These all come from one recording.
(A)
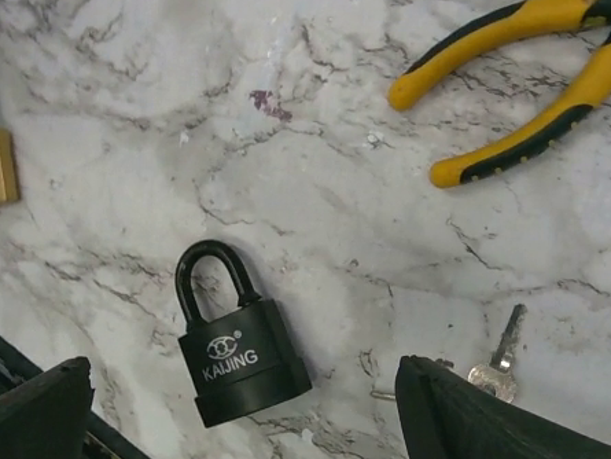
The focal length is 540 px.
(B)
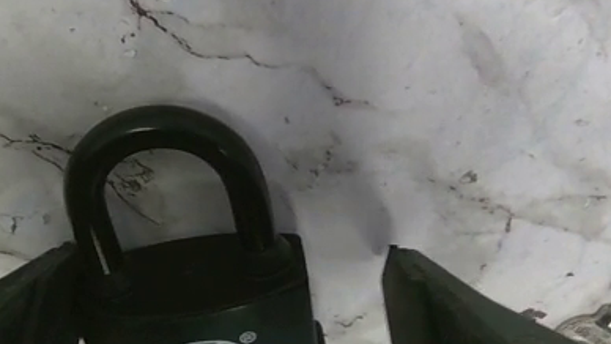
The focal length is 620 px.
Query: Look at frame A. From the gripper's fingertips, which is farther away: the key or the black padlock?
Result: the key
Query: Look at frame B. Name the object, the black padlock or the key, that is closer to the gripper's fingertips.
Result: the black padlock
